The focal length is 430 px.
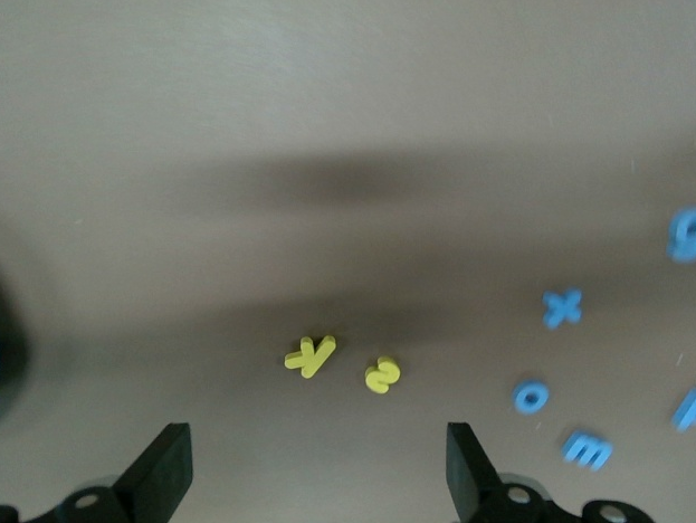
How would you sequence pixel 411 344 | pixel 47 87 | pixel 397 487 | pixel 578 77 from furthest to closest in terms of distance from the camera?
pixel 397 487 > pixel 411 344 > pixel 578 77 > pixel 47 87

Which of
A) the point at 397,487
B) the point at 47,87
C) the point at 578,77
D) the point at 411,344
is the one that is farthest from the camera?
the point at 397,487

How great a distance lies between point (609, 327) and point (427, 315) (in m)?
0.137

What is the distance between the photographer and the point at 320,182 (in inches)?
10.20

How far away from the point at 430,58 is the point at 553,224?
0.130m

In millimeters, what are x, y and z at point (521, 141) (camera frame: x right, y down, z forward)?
(105, -73, 262)

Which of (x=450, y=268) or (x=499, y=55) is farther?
(x=450, y=268)

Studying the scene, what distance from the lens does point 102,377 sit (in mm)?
287

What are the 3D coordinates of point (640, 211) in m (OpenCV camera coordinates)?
(0.193, -0.033, 0.283)

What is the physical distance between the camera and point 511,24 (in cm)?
24.0

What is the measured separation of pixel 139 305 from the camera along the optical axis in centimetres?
27.4

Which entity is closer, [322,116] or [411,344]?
[322,116]

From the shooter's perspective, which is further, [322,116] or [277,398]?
[277,398]

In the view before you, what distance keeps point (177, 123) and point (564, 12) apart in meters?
0.224

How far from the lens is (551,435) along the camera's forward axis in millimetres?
338

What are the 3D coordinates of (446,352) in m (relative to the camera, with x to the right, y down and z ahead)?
(0.069, 0.064, 0.305)

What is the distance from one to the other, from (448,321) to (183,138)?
7.99 inches

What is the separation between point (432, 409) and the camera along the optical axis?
1.049ft

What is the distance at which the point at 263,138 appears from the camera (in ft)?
0.814

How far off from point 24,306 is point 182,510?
0.629ft

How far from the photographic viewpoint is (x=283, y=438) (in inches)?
12.47

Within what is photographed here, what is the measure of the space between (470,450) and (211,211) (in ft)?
0.647

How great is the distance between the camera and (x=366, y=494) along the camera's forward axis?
341 mm
